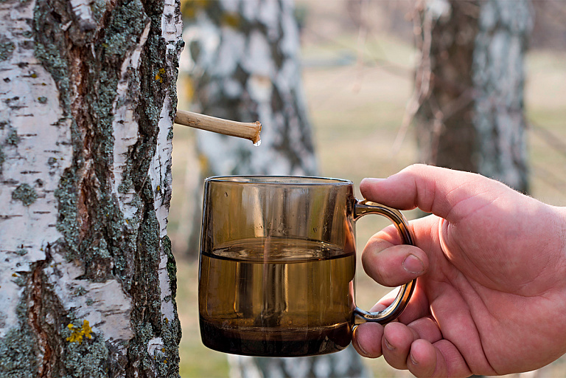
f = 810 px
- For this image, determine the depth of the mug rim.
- About 0.445 m
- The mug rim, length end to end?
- About 0.080 m
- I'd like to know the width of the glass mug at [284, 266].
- About 0.095 m
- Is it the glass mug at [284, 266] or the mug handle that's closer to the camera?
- The glass mug
